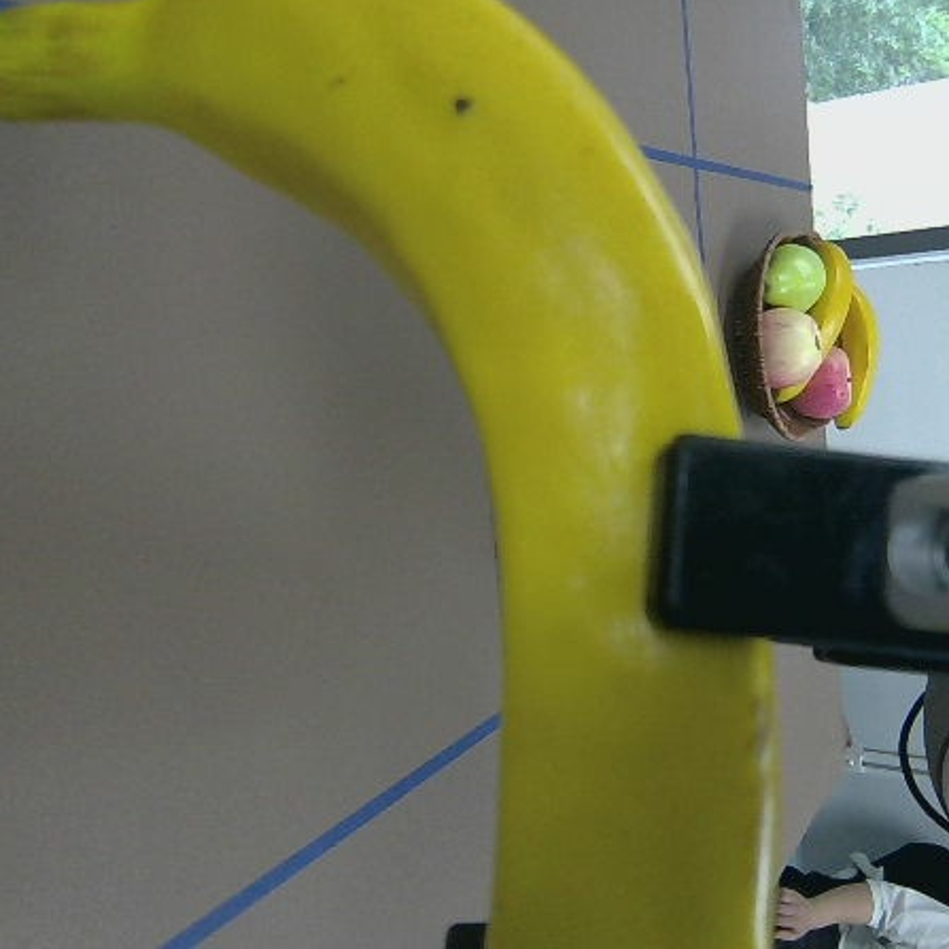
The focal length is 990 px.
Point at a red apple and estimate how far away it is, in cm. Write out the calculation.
Position in the image: (826, 395)
Edge pixels: (809, 417), (849, 365)
Apparent size = √((849 − 809)² + (417 − 365)²) = 66 px
Physical size ≈ 7.2 cm
Distance from the camera = focal length × physical size / apparent size = 990 × 7.2 / 66 = 108.0 cm
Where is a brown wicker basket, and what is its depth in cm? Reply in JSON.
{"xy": [746, 302], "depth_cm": 102.5}
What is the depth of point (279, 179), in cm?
14.5
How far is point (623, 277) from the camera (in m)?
0.119
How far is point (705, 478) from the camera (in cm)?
11.2
